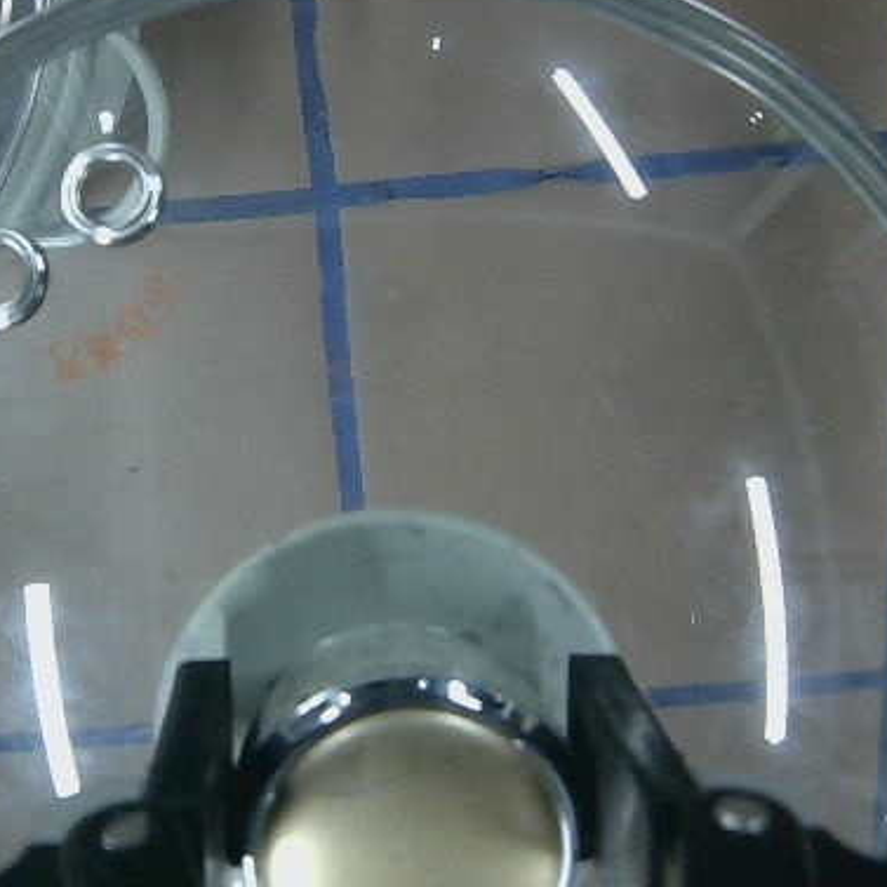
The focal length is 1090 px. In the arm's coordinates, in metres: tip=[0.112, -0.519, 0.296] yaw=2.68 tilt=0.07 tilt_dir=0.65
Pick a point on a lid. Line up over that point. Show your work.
Lid: pixel (518, 332)
Spot straight below the gripper: (398, 716)
Offset right in the picture ≈ 0.062 m
Offset up in the picture ≈ 0.001 m
Picture right, in the arm's axes = (cos(yaw), sin(yaw)) = (cos(2.68), sin(2.68)) = (-0.895, 0.445)
Picture up, in the arm's axes = (-sin(yaw), cos(yaw)) = (-0.445, -0.895)
Move = offset right × picture right + offset up × picture up = 0.062 × (-0.895, 0.445) + 0.001 × (-0.445, -0.895) = (-0.056, 0.027) m
Target = tip + move = (0.112, -0.519) + (-0.056, 0.027) = (0.056, -0.492) m
Length of the move = √((-0.056)² + 0.027²) = 0.062 m
Lined up before the move (within 0.02 m)? 0.062 ≥ 0.02, so no
